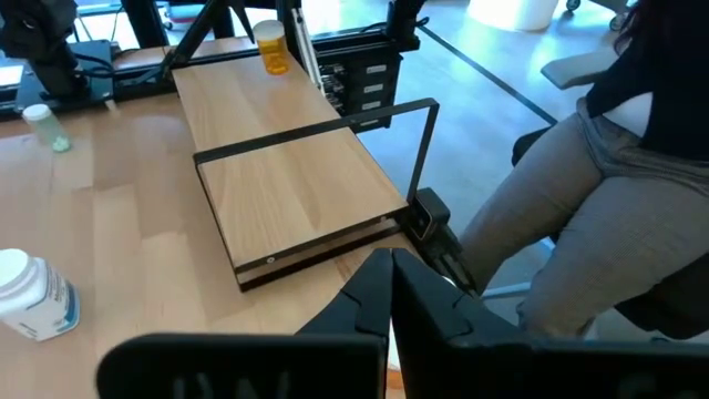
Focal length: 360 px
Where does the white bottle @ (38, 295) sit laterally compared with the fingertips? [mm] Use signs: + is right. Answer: -275
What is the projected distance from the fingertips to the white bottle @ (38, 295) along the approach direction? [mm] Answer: 153
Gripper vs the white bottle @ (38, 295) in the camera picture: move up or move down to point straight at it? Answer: down
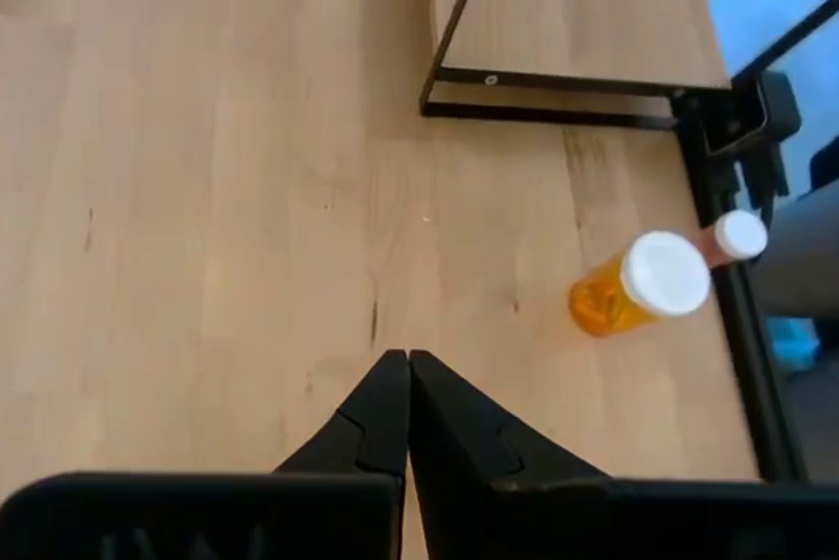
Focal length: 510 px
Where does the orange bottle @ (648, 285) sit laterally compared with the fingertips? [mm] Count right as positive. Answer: 133
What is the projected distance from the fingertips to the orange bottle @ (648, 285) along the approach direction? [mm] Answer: 143
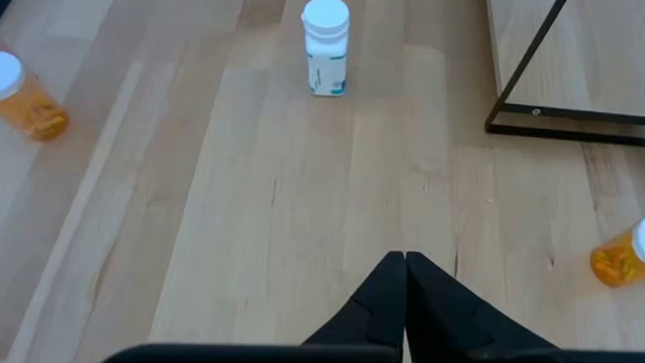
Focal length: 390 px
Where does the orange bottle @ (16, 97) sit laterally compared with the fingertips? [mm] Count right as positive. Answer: -292
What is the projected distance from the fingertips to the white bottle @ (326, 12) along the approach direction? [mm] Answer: 272
